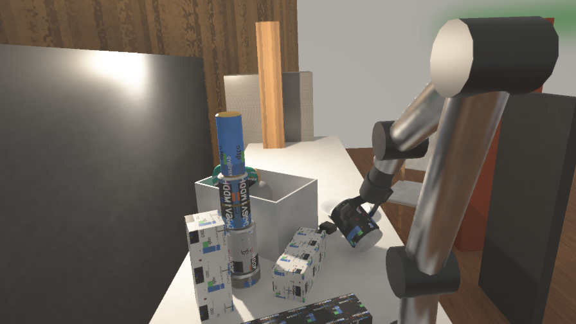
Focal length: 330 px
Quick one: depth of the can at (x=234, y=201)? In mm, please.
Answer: 721 mm.
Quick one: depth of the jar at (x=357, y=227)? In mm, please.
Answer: 839 mm.
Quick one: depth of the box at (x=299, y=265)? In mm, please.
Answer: 730 mm.
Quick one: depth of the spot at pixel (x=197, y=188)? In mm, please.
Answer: 982 mm.
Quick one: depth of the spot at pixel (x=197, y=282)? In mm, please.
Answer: 652 mm.
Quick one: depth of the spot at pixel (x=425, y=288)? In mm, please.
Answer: 497 mm.
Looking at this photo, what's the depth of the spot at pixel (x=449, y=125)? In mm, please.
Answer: 377 mm.
